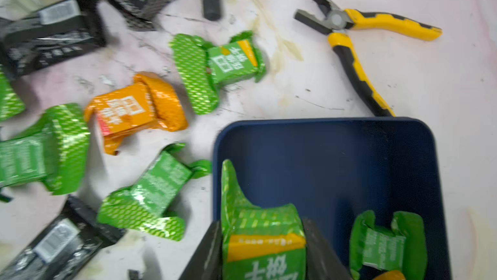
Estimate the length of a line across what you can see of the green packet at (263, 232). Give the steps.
Physical size ≈ 2.7 cm
Edges: (222, 232), (303, 232)
Size in pixels = 303 - 222 = 81 px
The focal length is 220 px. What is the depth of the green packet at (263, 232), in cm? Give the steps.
Depth = focal length * physical size / size in pixels = 220 * 2.7 / 81 = 7.3 cm
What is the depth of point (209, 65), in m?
0.199
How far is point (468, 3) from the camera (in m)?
0.284
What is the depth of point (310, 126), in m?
0.224
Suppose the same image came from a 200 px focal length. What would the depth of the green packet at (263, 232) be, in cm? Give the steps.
Depth = focal length * physical size / size in pixels = 200 * 2.7 / 81 = 6.7 cm
